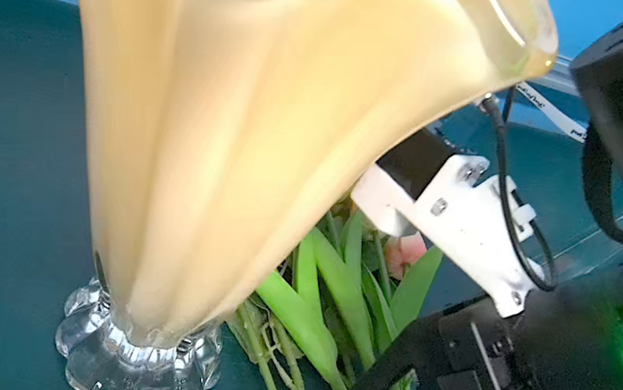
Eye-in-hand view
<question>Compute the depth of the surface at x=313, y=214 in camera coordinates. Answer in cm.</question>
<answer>17.2 centimeters.</answer>
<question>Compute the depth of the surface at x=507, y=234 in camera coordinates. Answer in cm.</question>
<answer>21.0 centimeters.</answer>
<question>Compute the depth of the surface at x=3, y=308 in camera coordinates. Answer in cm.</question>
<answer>24.2 centimeters.</answer>
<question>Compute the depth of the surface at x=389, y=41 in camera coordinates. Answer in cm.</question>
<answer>12.2 centimeters.</answer>
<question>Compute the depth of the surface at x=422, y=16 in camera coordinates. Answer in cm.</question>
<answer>11.8 centimeters.</answer>
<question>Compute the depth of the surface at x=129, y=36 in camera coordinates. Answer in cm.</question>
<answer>13.4 centimeters.</answer>
